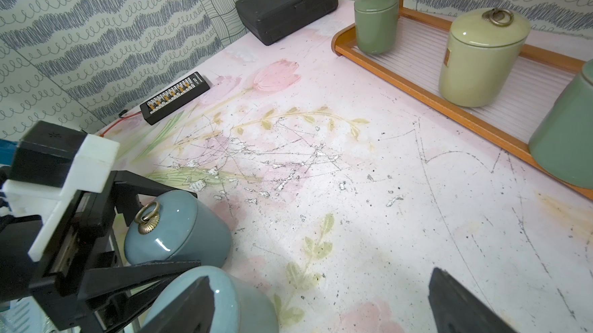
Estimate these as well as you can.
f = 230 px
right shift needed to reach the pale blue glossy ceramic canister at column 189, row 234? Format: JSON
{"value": false}
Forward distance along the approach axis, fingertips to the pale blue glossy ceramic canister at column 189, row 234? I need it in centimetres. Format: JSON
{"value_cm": 9.9}
